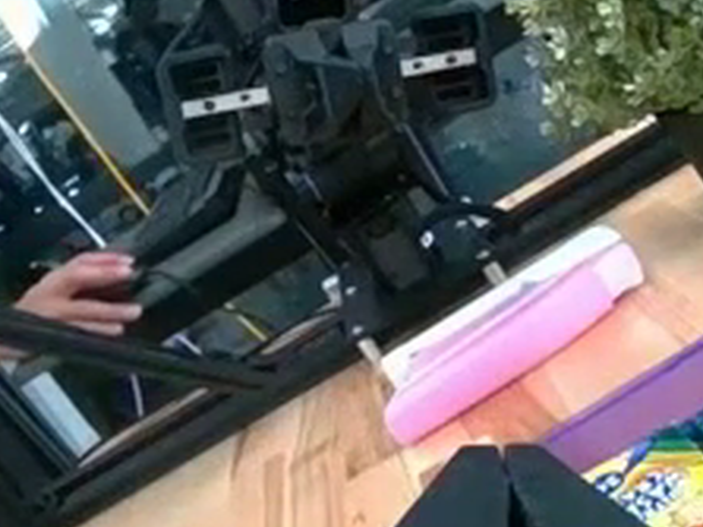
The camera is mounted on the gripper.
So how far away from us is point (178, 468) in this picture? Answer in meters. Roughly is fine. Answer in a sentence.
The camera is 0.77 m from point (178, 468).
0.5 m: is point (297, 440) farther than that from the camera? Yes or no?
yes
How far from the camera would you say point (105, 459) is? Answer in meters. Roughly is fine. Tell me briefly.
0.83 m, roughly.
